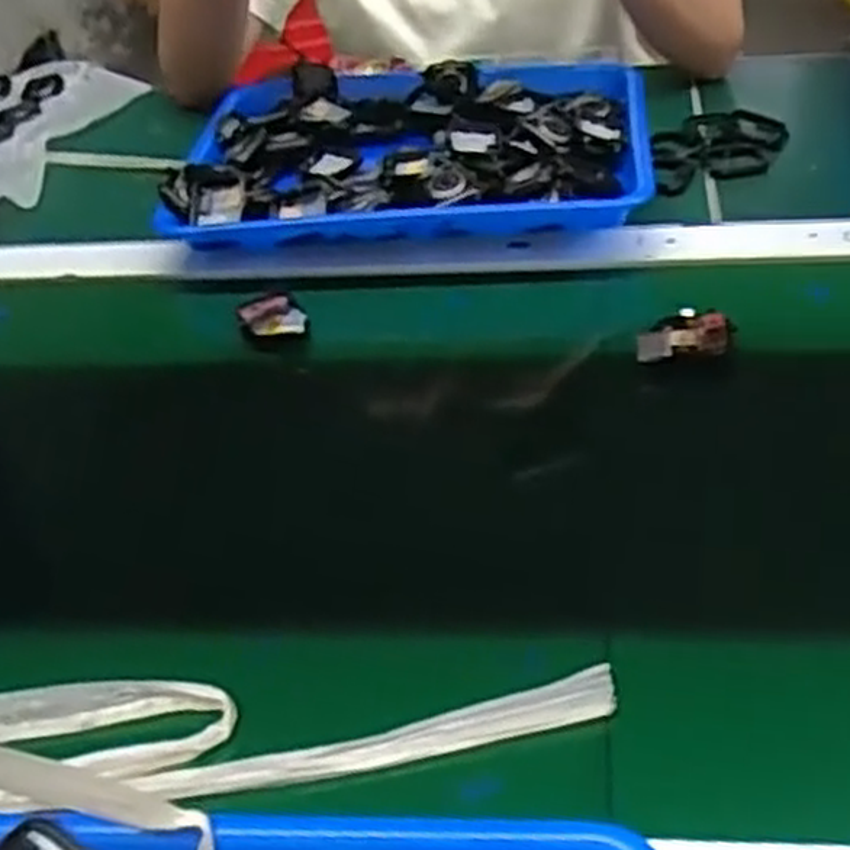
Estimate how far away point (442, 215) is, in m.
0.77
